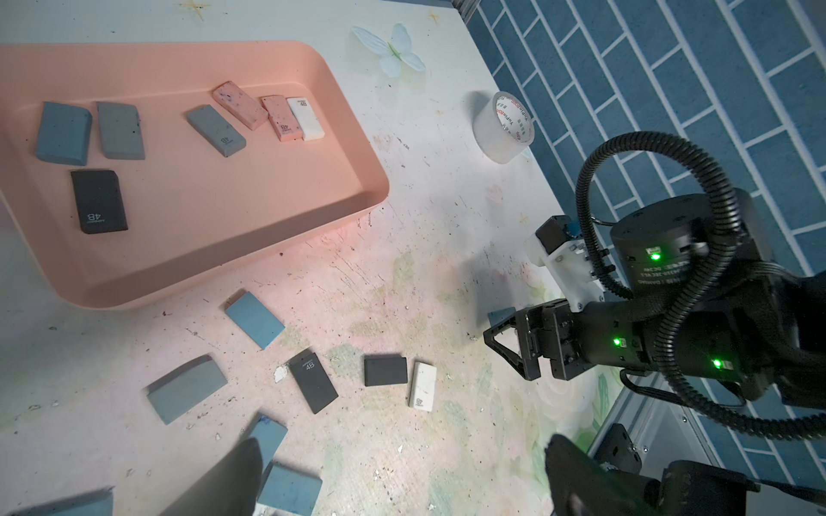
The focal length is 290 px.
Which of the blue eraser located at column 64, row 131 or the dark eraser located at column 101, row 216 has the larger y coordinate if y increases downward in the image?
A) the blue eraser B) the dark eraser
B
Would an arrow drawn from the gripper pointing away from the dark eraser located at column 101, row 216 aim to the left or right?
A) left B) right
B
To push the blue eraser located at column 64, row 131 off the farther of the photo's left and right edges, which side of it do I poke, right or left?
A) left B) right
A
